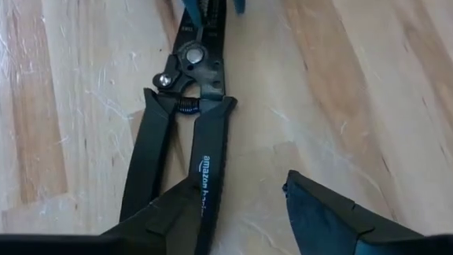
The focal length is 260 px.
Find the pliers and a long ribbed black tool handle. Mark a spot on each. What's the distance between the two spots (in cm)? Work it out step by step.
Pliers: at (195, 61), depth ≈ 14.2 cm
Long ribbed black tool handle: at (142, 184), depth ≈ 13.2 cm
Gap across the image ≈ 7.2 cm
Depth gap = 14.2 - 13.2 = 1.0 cm
Total distance = √(gap across the image² + depth gap²) = √(7.2² + 1.0²) = 7.3 cm
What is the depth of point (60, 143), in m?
0.15
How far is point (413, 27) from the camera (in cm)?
13.7
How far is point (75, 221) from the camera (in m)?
0.14
